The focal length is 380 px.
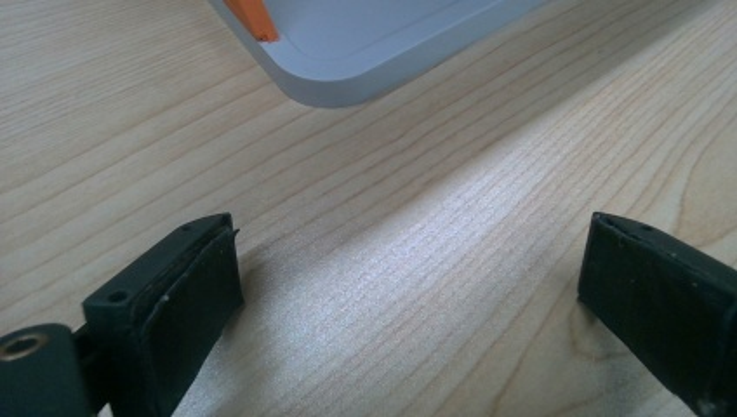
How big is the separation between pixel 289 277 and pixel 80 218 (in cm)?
6.6

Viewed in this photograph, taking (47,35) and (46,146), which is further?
(47,35)

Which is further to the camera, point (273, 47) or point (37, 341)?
point (273, 47)

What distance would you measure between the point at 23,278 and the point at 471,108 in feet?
0.47

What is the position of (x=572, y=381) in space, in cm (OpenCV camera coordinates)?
(4.9, 4.2, 9.1)

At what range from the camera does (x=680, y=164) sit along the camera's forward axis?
0.384ft

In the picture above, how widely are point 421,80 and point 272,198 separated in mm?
67

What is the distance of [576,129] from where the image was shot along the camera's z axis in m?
0.12

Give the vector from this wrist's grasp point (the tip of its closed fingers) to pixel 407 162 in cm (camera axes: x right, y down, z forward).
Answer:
(0.3, -2.2, 0.5)

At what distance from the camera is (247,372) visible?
3.62 inches

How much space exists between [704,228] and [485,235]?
0.06 meters

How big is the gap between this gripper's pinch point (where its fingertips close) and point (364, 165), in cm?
2.4

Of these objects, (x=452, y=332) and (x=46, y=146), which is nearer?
(x=452, y=332)

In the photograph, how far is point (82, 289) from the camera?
10.1 centimetres

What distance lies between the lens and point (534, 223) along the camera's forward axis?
0.11m

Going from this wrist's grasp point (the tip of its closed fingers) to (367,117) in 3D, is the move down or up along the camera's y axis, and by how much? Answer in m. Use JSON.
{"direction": "up", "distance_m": 0.038}

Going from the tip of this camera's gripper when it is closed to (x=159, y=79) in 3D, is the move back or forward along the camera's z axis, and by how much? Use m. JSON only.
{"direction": "forward", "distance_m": 0.021}

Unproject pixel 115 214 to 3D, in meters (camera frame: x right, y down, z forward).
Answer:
(-0.075, 0.002, 0.111)

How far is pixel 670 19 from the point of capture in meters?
0.15

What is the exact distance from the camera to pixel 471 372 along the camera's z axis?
9.2 centimetres

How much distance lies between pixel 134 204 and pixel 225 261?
2.07 inches

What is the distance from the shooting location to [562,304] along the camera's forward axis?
99 mm

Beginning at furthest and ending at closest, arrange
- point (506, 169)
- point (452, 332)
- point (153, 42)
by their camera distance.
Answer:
point (153, 42) > point (506, 169) > point (452, 332)

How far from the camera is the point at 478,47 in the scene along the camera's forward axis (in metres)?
0.14

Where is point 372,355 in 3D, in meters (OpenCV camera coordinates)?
(0.001, 0.036, 0.093)

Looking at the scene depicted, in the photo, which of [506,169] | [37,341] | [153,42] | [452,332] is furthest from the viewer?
[153,42]

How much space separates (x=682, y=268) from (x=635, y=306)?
14 mm
